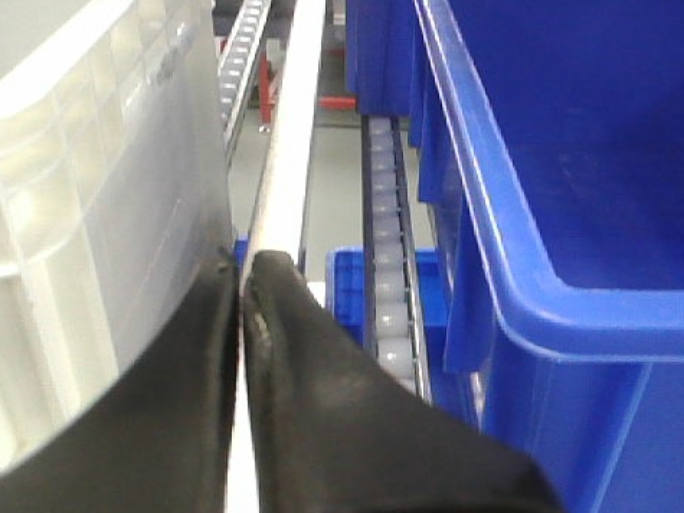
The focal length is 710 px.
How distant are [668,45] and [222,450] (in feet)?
2.069

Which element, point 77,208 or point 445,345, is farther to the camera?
point 445,345

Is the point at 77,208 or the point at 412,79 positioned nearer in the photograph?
the point at 77,208

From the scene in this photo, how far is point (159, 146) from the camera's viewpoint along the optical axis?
36.6 cm

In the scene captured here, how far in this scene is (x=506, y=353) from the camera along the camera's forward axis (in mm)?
233

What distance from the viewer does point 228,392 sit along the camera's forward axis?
9.3 centimetres

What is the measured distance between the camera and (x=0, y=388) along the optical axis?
0.263 m

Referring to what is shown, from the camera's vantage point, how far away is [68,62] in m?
0.236

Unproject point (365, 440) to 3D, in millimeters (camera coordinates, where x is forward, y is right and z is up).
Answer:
(64, 2, -16)

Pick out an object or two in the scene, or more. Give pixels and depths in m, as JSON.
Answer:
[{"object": "blue bin", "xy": [614, 216], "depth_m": 0.554}]

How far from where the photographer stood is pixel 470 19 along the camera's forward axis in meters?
0.586

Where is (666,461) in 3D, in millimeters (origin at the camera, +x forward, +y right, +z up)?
(246, 113, -72)

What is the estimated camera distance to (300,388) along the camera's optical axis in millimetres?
77

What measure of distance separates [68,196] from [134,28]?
9.9cm

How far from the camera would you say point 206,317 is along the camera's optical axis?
10.1cm

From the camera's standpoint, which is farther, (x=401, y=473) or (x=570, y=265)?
(x=570, y=265)

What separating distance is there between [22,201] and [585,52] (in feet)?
1.677

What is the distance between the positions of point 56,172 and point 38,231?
20mm
